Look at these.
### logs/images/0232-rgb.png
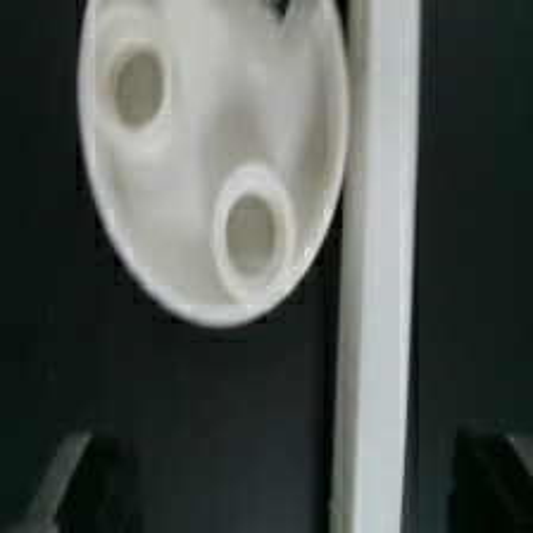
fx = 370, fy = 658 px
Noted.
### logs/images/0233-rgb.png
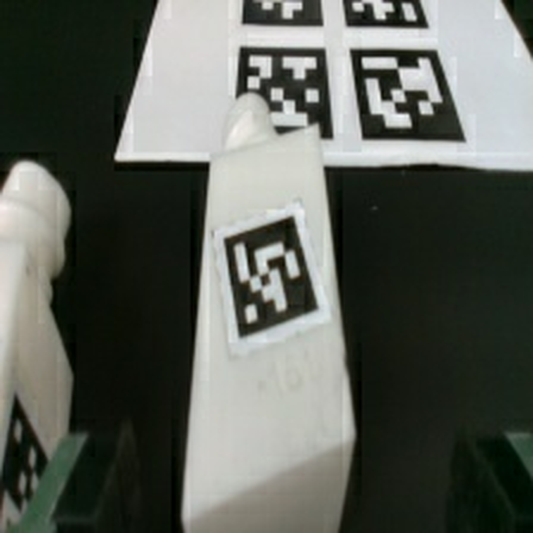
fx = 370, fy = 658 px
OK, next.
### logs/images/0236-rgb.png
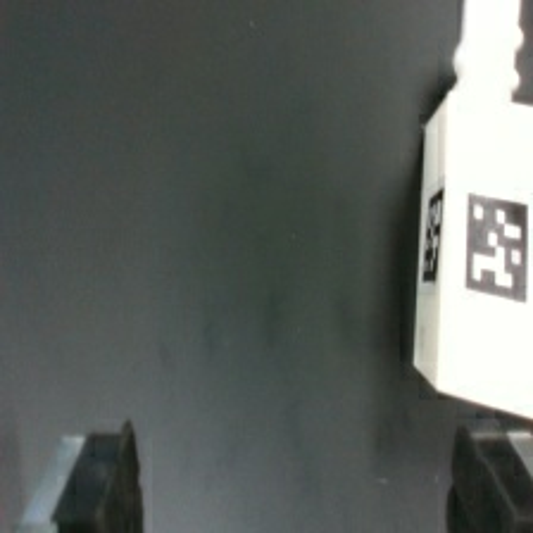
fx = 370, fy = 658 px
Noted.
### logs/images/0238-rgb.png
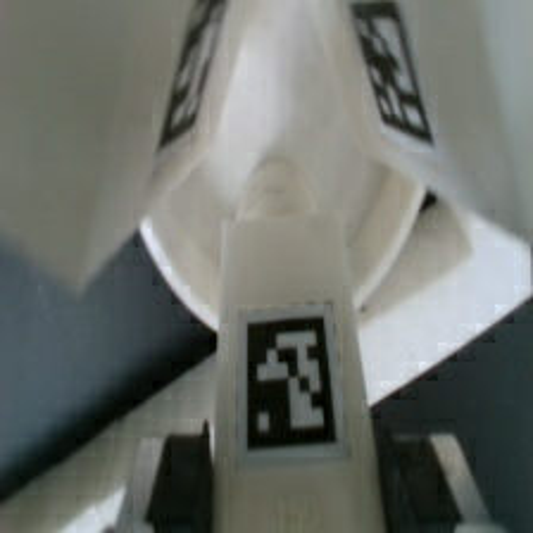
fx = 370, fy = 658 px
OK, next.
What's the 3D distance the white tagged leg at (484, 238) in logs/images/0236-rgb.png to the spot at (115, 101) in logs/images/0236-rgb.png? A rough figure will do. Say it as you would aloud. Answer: Seventeen centimetres.
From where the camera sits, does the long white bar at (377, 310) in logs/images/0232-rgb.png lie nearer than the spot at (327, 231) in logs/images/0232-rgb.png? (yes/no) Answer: Yes.
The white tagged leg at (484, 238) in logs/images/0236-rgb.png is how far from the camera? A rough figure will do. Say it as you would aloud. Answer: Thirteen centimetres.
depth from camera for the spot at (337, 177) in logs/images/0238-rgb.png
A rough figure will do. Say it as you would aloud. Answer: Fourteen centimetres.
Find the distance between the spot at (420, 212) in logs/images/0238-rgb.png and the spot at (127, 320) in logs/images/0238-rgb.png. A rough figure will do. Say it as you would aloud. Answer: Thirteen centimetres.
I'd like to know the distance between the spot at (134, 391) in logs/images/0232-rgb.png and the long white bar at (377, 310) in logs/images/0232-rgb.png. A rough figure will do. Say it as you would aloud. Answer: Eleven centimetres.
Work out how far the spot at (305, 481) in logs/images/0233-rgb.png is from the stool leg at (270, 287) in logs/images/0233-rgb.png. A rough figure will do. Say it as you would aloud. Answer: Three centimetres.
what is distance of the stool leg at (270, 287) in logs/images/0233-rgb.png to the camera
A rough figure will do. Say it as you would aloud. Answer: Nine centimetres.
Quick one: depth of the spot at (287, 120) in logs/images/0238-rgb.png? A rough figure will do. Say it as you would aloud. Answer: Fourteen centimetres.
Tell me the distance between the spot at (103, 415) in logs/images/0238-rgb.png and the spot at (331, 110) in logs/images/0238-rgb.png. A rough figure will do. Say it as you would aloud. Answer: Thirteen centimetres.
